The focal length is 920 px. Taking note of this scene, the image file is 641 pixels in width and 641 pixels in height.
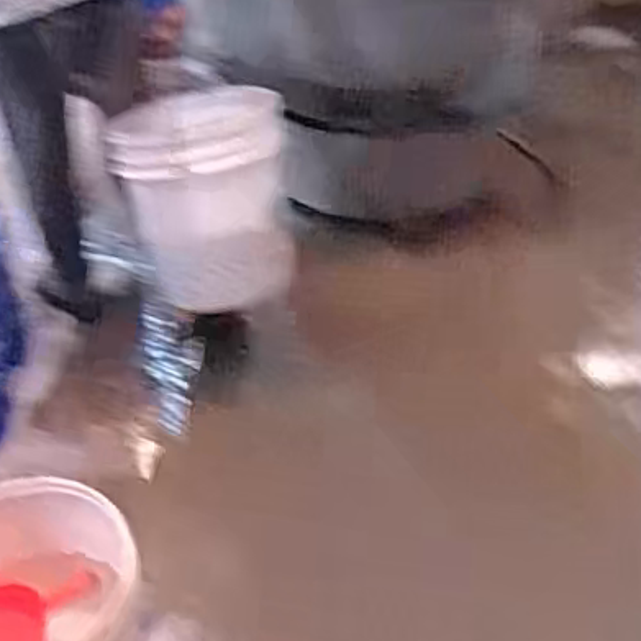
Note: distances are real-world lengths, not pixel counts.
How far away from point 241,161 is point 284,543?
838 mm

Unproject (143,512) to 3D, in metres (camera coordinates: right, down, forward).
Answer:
(-0.370, 0.395, 1.959)

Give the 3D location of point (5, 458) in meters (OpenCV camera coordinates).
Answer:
(-0.616, 0.270, 1.800)

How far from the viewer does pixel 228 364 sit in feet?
6.673

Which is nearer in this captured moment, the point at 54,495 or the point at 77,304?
the point at 54,495

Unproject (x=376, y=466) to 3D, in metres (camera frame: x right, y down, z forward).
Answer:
(0.111, 0.299, 2.029)

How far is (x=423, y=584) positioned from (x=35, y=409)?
2.832 ft

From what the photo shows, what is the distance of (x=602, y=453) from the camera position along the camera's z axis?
2.059 metres

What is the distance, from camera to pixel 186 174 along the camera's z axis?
1559 mm

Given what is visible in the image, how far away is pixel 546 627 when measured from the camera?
1935mm

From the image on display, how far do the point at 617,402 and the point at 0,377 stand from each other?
1.289 meters

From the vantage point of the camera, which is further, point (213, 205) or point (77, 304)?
point (77, 304)

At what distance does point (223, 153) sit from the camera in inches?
62.53

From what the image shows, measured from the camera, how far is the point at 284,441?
2036 millimetres

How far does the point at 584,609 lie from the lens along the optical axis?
194.7cm

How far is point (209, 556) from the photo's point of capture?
1.973 meters

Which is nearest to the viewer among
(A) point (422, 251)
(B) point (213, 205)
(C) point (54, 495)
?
(C) point (54, 495)

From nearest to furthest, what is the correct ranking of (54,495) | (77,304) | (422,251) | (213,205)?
1. (54,495)
2. (213,205)
3. (422,251)
4. (77,304)

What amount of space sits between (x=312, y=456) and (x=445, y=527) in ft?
0.983

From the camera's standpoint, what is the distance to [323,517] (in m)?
2.023

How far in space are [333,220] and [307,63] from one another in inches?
18.55

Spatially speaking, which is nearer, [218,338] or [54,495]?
[54,495]

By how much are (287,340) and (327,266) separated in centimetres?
18.1
